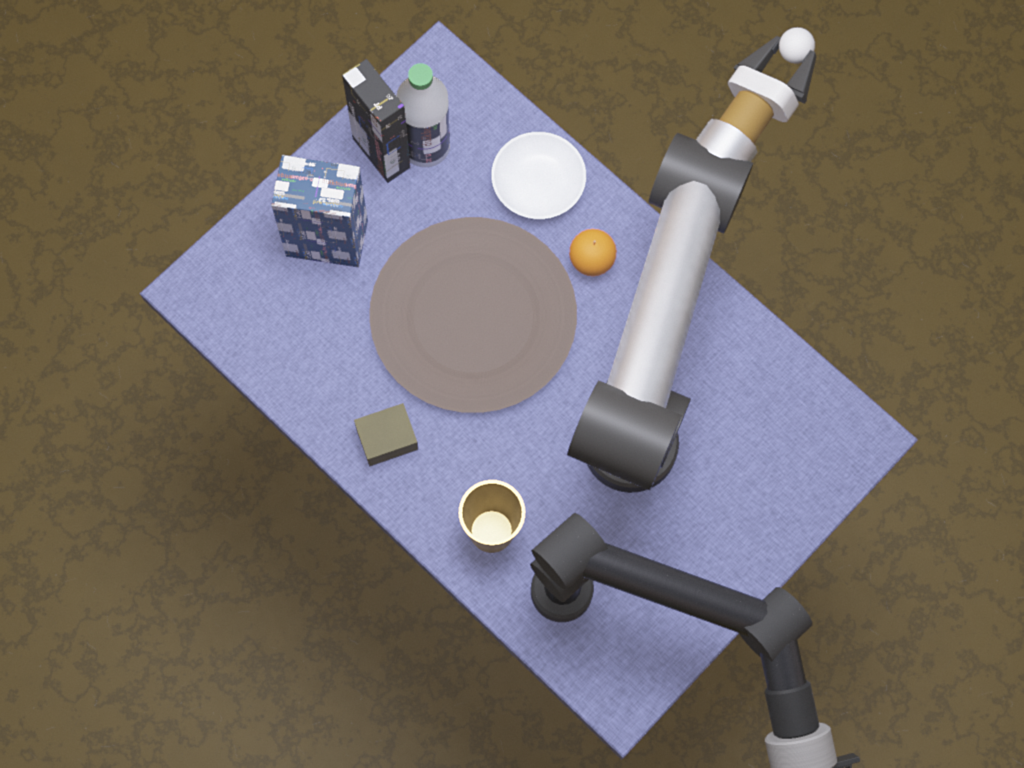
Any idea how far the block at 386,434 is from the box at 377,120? 0.39 m.
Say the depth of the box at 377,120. 2.22 m.
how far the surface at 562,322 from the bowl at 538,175 0.21 m.
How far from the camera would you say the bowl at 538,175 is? 2.39 m.
